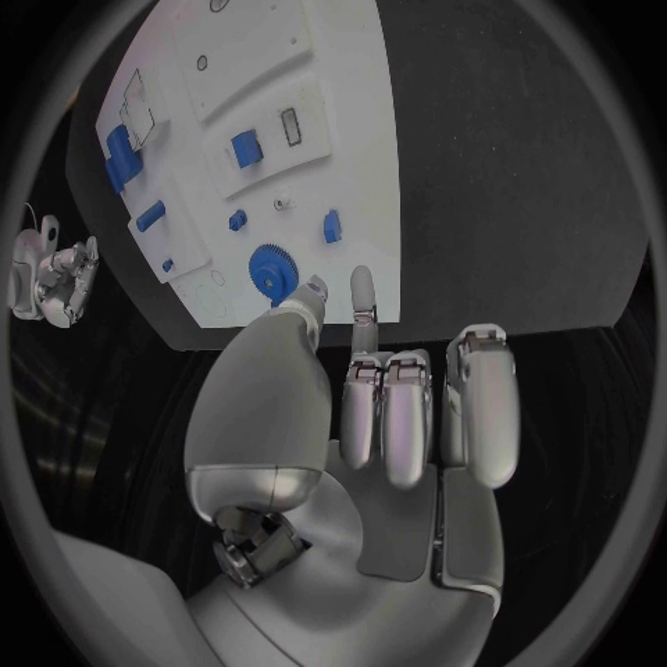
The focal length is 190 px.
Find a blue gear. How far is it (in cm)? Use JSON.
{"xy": [274, 268], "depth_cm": 18.5}
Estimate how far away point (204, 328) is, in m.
0.32
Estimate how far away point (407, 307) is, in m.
0.21
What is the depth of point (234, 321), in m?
0.28
